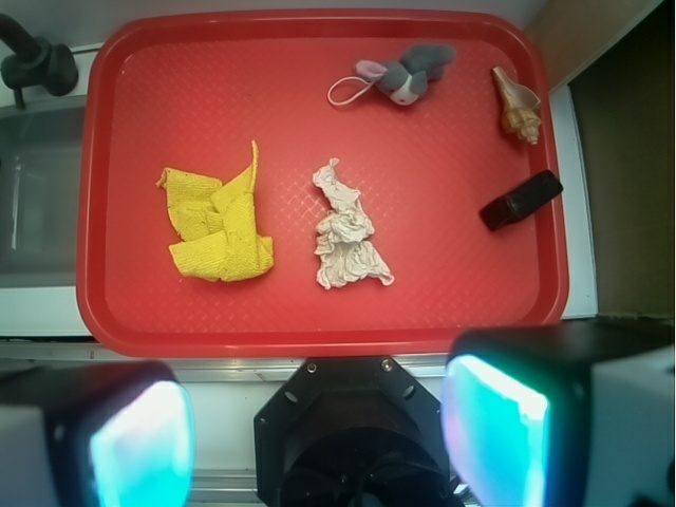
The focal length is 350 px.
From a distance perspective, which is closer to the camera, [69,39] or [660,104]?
[660,104]

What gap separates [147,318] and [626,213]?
0.412 m

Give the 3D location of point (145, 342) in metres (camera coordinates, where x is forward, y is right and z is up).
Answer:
(0.275, -0.141, -0.068)

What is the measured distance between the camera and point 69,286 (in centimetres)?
29.3

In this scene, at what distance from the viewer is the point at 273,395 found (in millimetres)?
277

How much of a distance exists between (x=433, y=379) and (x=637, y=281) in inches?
7.38

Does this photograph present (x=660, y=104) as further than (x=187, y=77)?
No

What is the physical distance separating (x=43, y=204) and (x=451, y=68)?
0.392 m

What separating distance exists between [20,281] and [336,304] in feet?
0.928

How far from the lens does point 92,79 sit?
0.291m

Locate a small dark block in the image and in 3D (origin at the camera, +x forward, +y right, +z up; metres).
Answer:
(522, 200), at (0.260, 0.153, 0.045)

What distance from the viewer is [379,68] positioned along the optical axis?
272 millimetres

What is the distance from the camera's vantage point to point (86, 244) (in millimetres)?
278

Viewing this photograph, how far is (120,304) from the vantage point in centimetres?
28.7

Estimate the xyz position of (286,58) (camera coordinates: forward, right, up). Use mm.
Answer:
(308, -31, 181)

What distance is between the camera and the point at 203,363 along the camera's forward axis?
288 mm

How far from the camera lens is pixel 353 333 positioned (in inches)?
11.33
